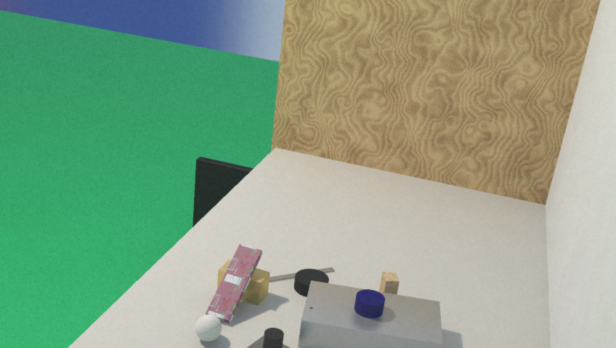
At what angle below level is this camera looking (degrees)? Approximately 23°.
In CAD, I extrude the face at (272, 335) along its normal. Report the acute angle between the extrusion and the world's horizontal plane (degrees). Approximately 89°.
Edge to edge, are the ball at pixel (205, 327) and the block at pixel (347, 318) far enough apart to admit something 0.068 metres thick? Yes.
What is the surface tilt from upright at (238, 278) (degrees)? Approximately 57°.
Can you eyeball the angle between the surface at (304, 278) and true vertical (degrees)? Approximately 90°.
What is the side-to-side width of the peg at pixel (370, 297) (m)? Approximately 0.045 metres.
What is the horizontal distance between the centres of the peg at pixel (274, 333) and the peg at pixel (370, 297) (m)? Approximately 0.165 metres.
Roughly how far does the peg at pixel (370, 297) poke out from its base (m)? Approximately 0.023 metres.
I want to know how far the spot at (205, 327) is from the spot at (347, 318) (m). Approximately 0.215 metres.
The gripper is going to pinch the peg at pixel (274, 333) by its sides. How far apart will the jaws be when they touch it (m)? Approximately 0.029 metres.
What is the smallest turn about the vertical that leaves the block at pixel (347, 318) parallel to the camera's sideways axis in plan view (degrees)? Approximately 7°.
